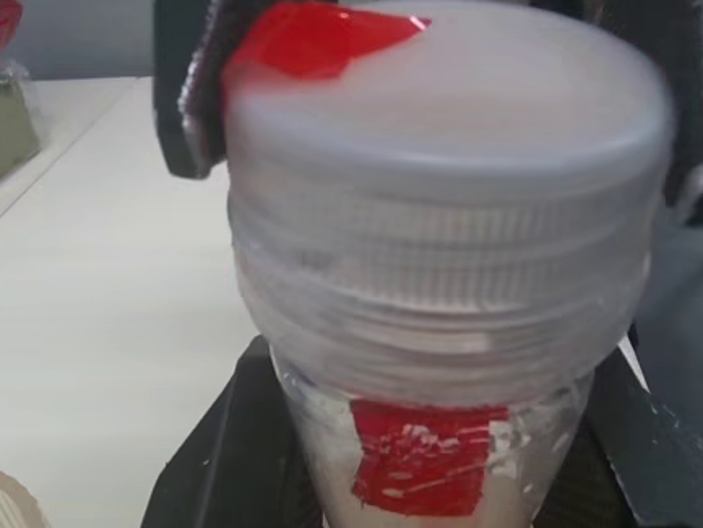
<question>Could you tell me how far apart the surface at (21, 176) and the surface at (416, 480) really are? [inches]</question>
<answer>20.3 in</answer>
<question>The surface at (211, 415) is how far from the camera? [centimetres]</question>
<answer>6.6 cm</answer>
